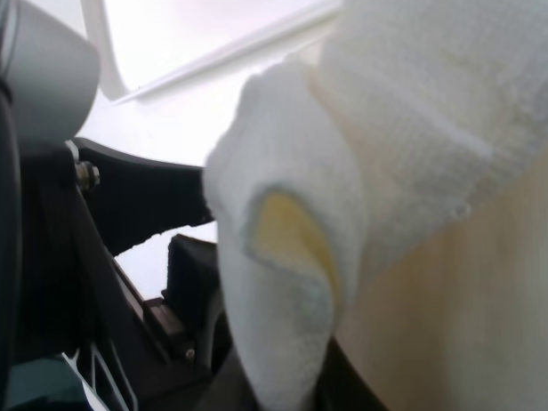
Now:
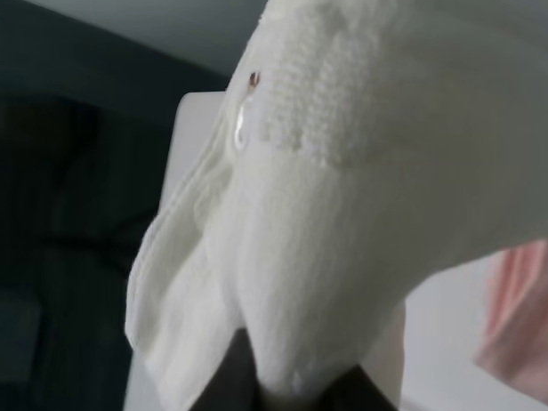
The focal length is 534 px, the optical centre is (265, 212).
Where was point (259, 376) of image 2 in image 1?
moved
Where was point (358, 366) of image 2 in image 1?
on the gripper
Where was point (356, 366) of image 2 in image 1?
on the gripper
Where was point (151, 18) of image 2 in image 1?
out of view
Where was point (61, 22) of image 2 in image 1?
out of view
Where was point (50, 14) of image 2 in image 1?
out of view
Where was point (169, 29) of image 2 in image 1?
out of view
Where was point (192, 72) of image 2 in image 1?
out of view
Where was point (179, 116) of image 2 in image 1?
out of view
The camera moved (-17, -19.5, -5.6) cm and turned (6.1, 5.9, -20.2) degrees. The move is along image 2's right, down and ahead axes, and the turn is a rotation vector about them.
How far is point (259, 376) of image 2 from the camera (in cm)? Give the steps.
Same point in image 1: it moved, so can't triangulate
Depth by eye ≈ 9.1 cm
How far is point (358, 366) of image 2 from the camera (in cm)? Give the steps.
Same point in image 1: it moves with the camera, so can't triangulate
Depth by eye ≈ 10.0 cm
